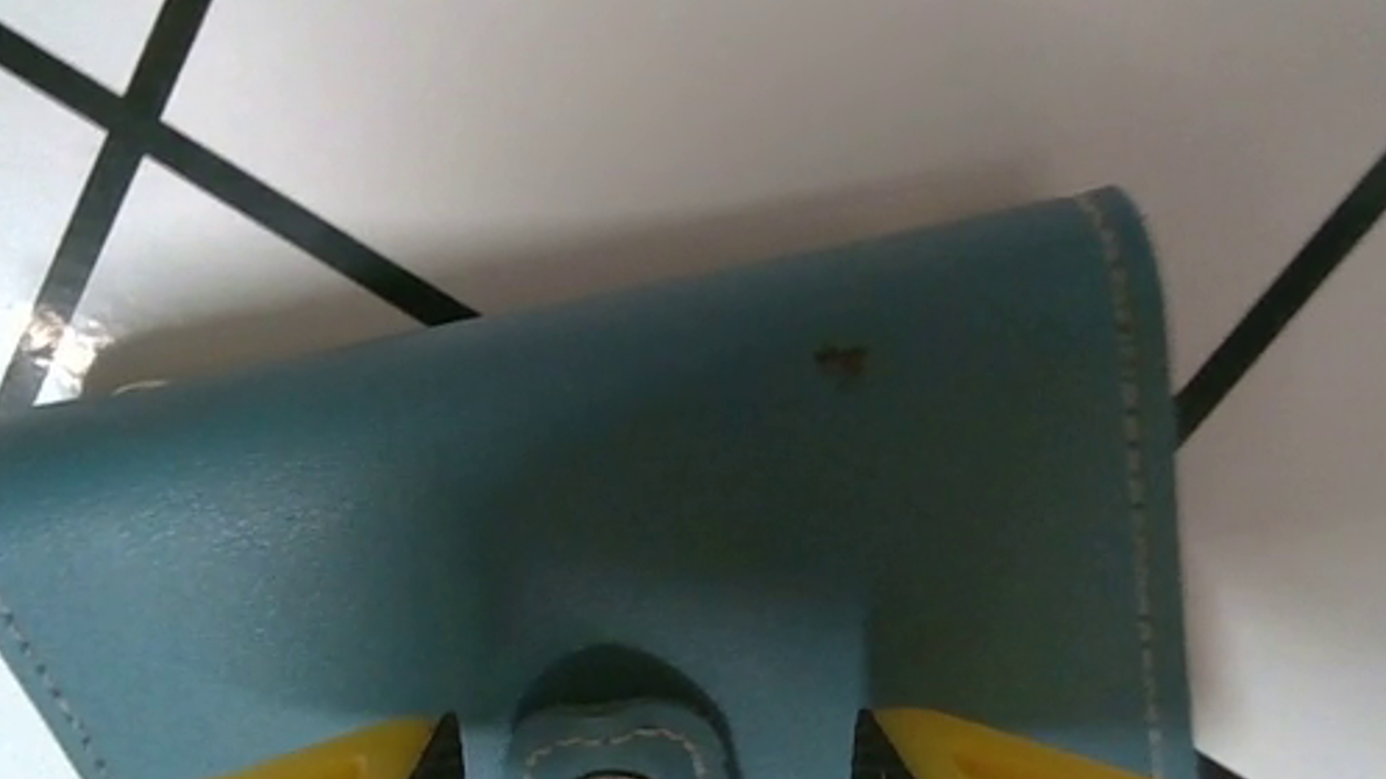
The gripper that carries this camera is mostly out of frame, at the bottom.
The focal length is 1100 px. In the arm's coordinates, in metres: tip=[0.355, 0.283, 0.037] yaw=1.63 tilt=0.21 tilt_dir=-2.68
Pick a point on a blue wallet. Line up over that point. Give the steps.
Blue wallet: at (666, 527)
Where the gripper would land: (659, 736)
Offset right in the picture ≈ 0.001 m
Offset up in the picture ≈ 0.020 m
Picture right, in the arm's axes = (cos(yaw), sin(yaw)) = (cos(1.63), sin(1.63)) = (-0.059, 0.998)
Picture up, in the arm's axes = (-sin(yaw), cos(yaw)) = (-0.998, -0.059)
Move = offset right × picture right + offset up × picture up = 0.001 × (-0.059, 0.998) + 0.020 × (-0.998, -0.059) = (-0.020, 0.000) m
New position = tip + move = (0.355, 0.283) + (-0.020, 0.000) = (0.335, 0.283) m
Distance to move = √((-0.020)² + 0.000²) = 0.02000 m
Lined up before the move (within 0.02 m)? 0.02000 ≥ 0.02, so no
